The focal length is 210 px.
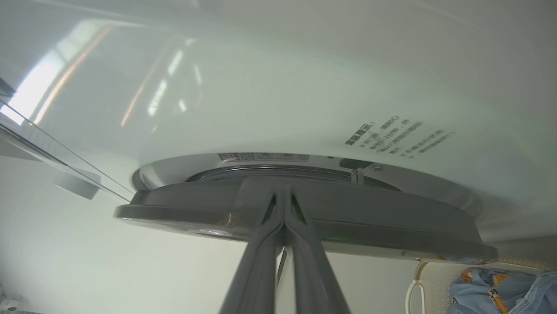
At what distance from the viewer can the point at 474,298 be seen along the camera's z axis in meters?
0.392

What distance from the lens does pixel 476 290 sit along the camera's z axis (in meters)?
0.398

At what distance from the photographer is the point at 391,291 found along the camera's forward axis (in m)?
0.695

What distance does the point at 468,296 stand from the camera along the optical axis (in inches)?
15.95

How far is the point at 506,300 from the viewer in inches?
13.61
